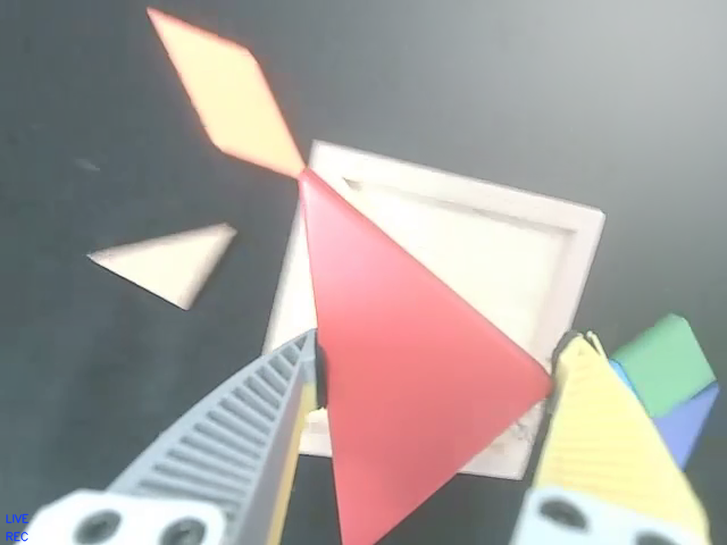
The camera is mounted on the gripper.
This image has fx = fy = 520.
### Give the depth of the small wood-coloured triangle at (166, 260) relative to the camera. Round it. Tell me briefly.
The depth is 18 centimeters.

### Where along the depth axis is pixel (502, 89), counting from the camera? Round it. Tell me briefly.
Its depth is about 20 centimeters.

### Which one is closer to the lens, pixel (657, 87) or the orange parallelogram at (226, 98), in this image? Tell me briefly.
Going with the orange parallelogram at (226, 98).

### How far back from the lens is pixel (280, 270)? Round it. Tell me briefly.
Estimated at 19 centimeters.

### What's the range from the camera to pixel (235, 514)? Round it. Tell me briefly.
Estimated at 8 centimeters.

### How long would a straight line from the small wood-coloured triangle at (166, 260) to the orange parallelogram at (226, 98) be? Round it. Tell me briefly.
It's about 6 centimeters.

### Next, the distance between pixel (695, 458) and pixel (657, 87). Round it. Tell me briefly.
Around 17 centimeters, point to point.

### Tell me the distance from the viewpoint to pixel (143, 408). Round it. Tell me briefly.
The camera is 19 centimeters from pixel (143, 408).

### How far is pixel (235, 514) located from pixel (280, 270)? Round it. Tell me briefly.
Straight line: 12 centimeters.

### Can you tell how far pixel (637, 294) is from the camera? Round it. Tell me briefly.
23 centimeters or so.

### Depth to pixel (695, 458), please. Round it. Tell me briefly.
Close to 25 centimeters.

